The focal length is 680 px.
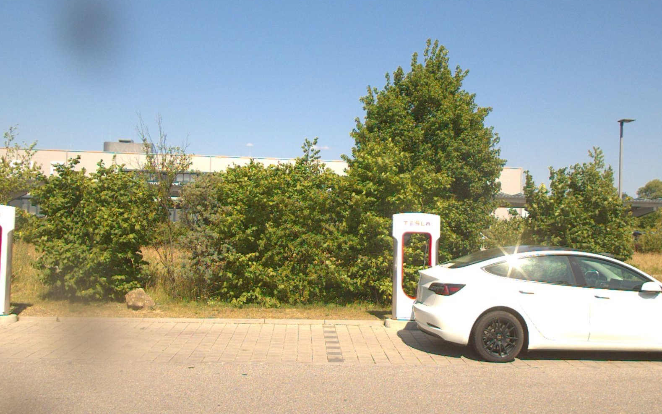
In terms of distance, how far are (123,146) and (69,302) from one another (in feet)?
223

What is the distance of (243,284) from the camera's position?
544 inches

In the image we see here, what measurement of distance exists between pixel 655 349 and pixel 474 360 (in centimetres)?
243

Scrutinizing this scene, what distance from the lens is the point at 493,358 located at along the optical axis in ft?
28.8

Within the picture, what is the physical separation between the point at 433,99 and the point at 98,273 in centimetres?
832

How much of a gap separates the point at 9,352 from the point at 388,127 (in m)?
10.3

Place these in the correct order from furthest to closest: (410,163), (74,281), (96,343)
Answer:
(410,163)
(74,281)
(96,343)

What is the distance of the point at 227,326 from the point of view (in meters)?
10.8

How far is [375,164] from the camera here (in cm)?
1363

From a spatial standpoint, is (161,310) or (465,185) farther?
(465,185)

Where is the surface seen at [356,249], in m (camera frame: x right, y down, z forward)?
(0.54, 0.83, 14.07)

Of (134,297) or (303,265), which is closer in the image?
(134,297)

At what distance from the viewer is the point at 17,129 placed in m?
31.8

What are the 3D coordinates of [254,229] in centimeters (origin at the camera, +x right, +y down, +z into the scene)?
(-149, 43, 1317)

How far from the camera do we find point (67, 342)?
9.46m

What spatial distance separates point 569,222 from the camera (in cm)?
1359

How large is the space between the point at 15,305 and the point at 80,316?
1.89 meters

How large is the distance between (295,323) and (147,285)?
4.89 meters

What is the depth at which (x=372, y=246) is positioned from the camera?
540 inches

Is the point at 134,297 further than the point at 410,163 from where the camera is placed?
No

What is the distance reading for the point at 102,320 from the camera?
36.5ft

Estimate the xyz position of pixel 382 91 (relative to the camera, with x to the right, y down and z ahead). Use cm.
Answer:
(132, -281, 1732)

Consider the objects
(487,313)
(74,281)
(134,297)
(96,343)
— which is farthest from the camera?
(74,281)
